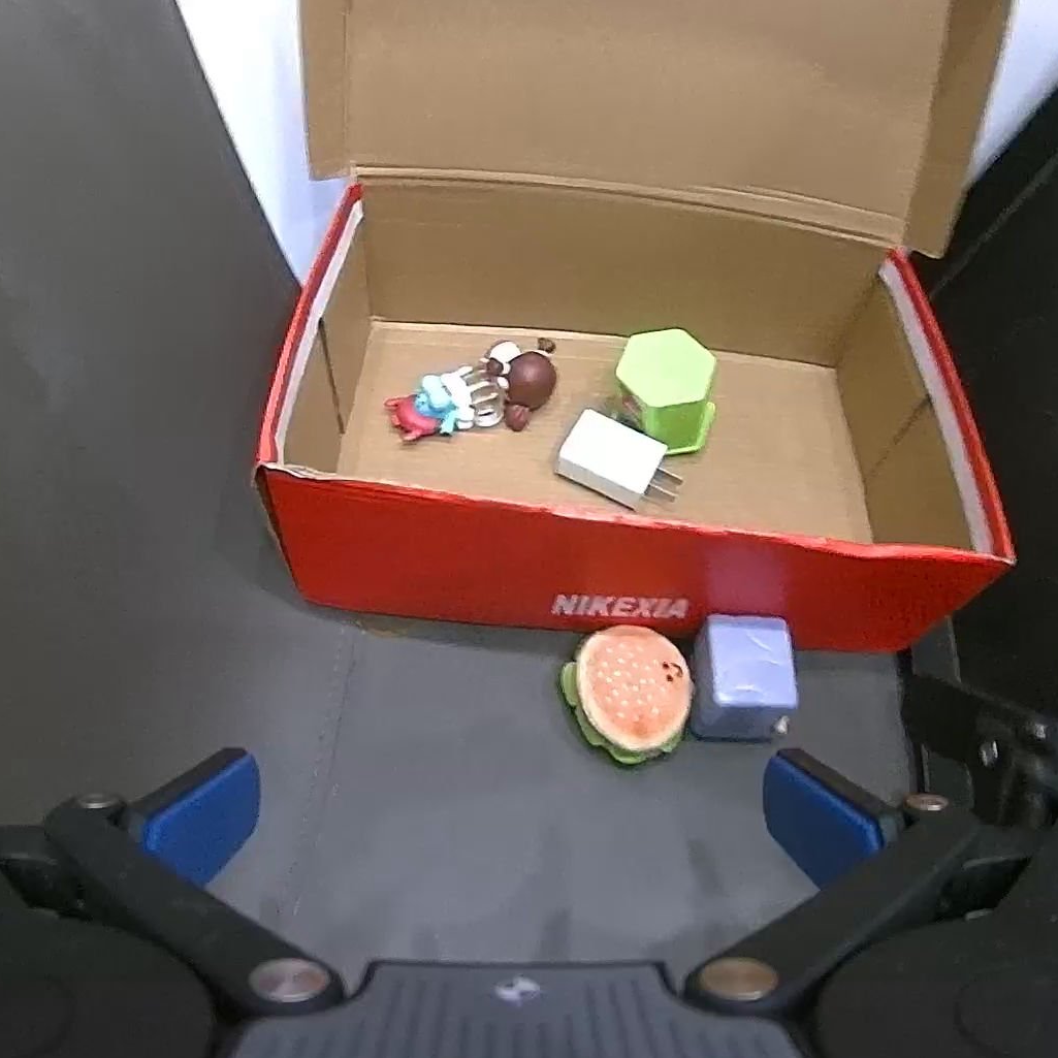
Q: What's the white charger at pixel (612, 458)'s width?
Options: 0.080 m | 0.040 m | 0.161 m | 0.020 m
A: 0.040 m
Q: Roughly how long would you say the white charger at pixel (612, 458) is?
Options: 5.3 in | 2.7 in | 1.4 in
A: 2.7 in
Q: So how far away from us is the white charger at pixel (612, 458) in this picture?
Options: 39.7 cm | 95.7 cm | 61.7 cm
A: 39.7 cm
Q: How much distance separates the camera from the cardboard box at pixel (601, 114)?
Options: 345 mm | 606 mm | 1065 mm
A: 345 mm
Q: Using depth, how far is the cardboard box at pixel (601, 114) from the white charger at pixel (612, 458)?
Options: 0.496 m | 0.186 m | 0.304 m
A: 0.186 m
